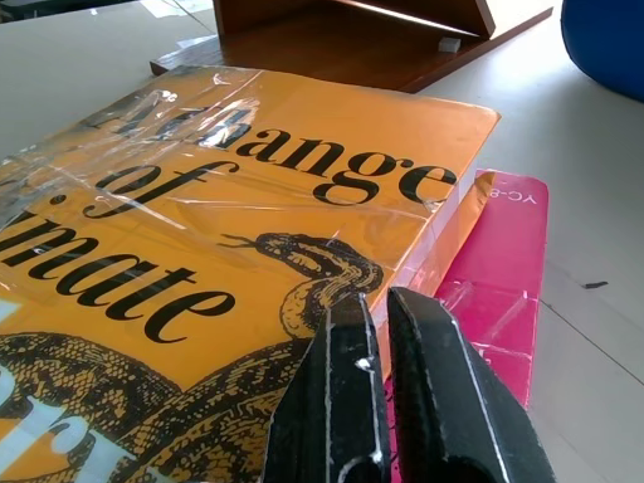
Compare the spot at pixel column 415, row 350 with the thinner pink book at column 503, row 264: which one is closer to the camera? The spot at pixel column 415, row 350.
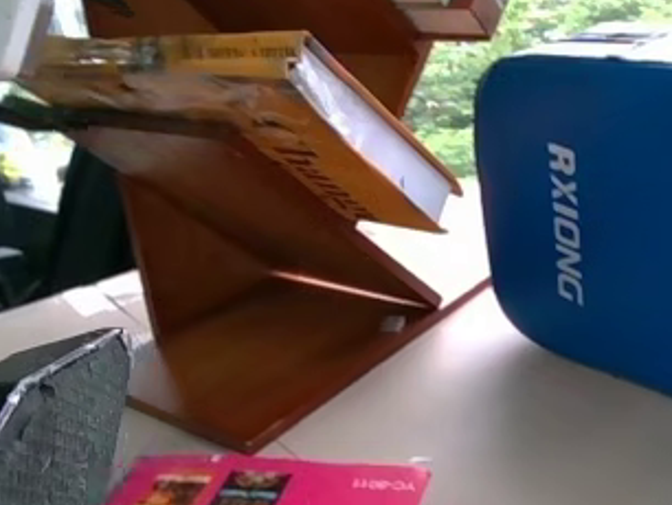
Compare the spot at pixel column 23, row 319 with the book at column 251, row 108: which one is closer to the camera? The book at column 251, row 108.
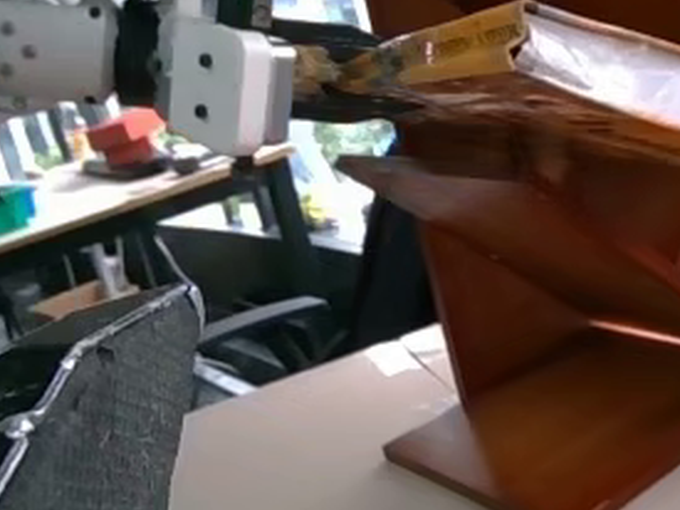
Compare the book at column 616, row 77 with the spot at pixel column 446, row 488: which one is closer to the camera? The book at column 616, row 77.
